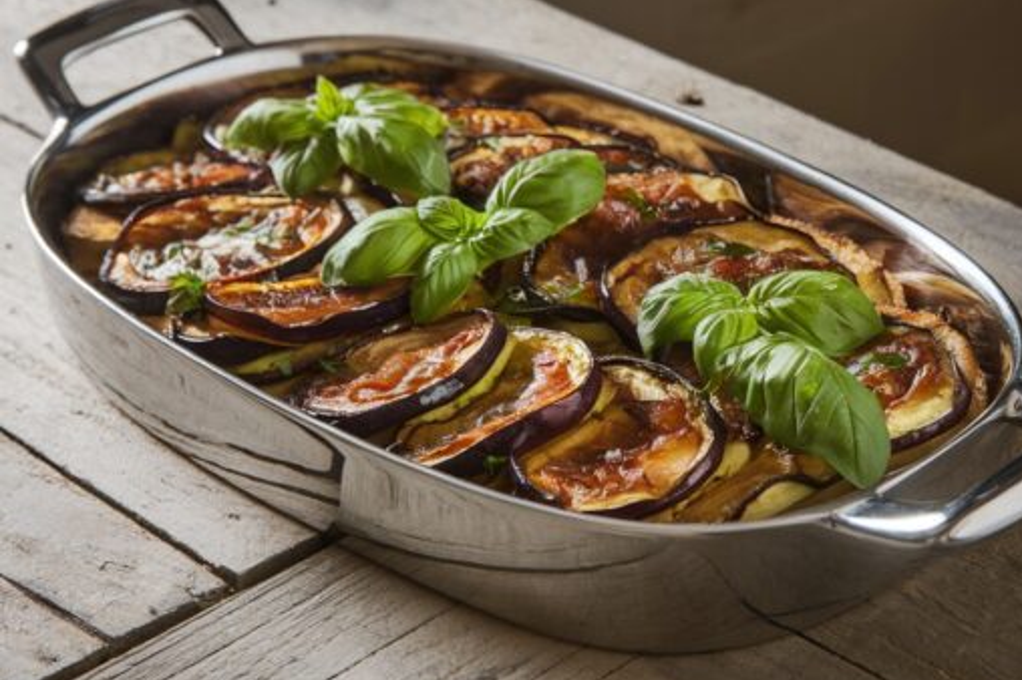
End to end, the basil sprig at x=467, y=230 spans about 86 millimeters.
The eggplant slice at x=727, y=264 and the basil sprig at x=467, y=230 sit about 81 millimeters from each other.
From one end to the other, the eggplant slice at x=727, y=264 is roughly 79 millimeters.
